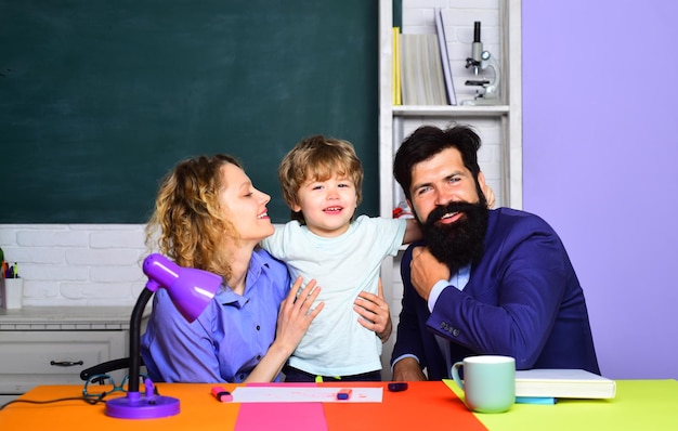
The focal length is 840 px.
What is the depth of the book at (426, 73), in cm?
362.7
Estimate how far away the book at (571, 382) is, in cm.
164.6
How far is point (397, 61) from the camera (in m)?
3.594
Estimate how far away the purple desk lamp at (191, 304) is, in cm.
157.7
